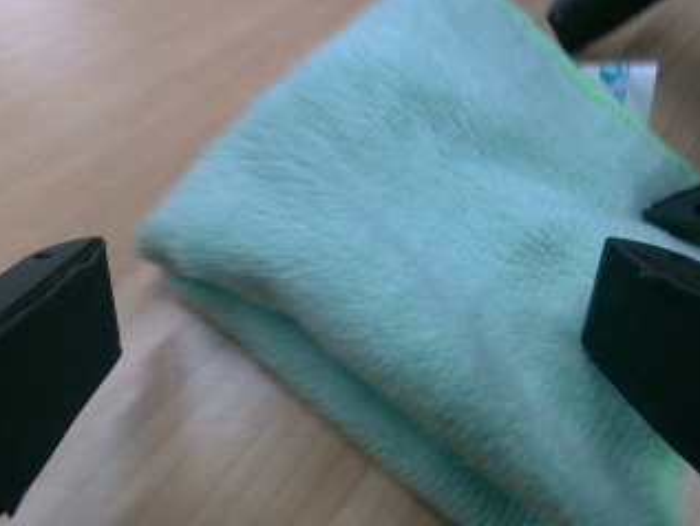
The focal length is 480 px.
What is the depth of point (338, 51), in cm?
10.7
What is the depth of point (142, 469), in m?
0.106
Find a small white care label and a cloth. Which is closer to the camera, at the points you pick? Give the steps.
Small white care label: at (628, 78), depth ≈ 12.6 cm
Cloth: at (383, 226), depth ≈ 9.8 cm
Depths: 9.8 < 12.6
Closer: cloth
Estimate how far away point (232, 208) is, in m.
0.097
